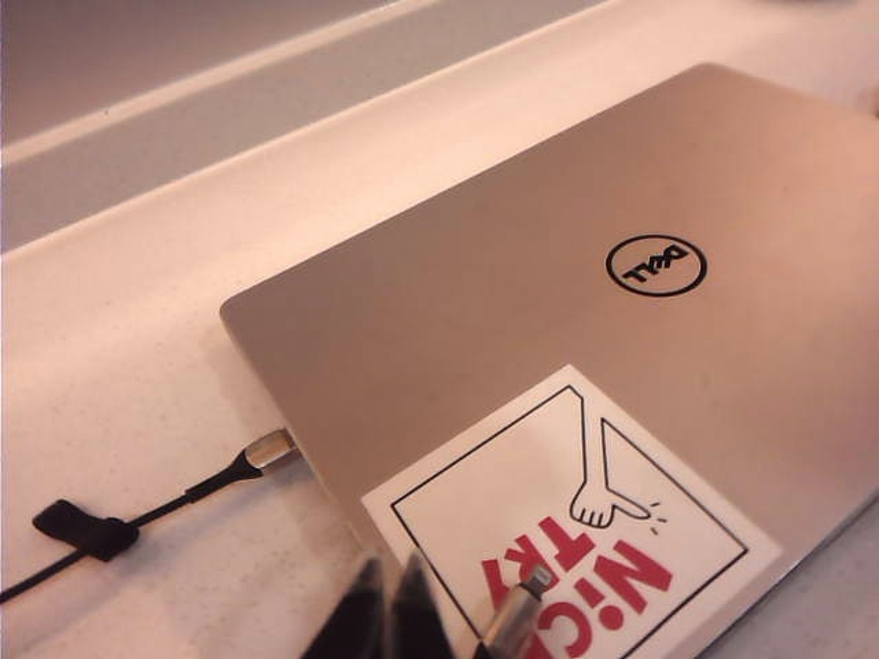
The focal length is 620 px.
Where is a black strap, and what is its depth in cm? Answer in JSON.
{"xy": [80, 529], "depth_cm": 23.3}
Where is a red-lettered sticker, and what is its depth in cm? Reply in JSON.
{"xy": [577, 549], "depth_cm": 18.4}
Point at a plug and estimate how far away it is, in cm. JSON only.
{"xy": [269, 449], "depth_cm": 23.5}
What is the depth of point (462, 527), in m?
0.194
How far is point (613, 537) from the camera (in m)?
0.186
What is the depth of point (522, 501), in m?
0.197
